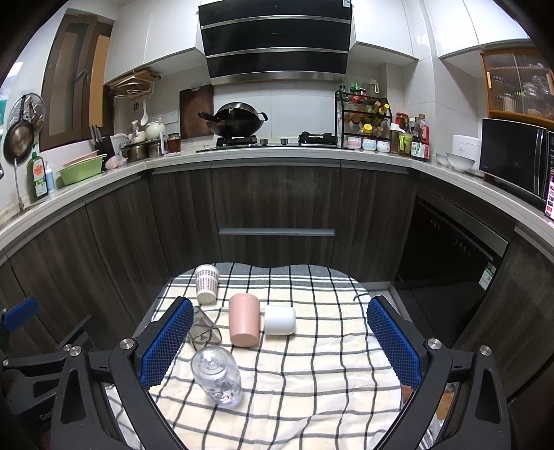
Question: Work out whether the checked cloth seen at 322,386 or the spice rack seen at 349,114 is the more distant one.
A: the checked cloth
B: the spice rack
Answer: B: the spice rack

Question: In the real world, how wide is the white cup seen at 279,322?
A: 6.4 cm
B: 3.6 cm
C: 11.3 cm
D: 2.0 cm
Answer: A: 6.4 cm

Question: If I'm looking through this camera, how far away is the black oven seen at 453,255?
A: 59.6 cm
B: 23.8 cm
C: 94.4 cm
D: 37.7 cm
Answer: A: 59.6 cm

Question: Let me check the distance from the white cup seen at 279,322 to the checked cloth seen at 322,386.
A: 8.0 cm
B: 15.9 cm
C: 4.0 cm
Answer: B: 15.9 cm

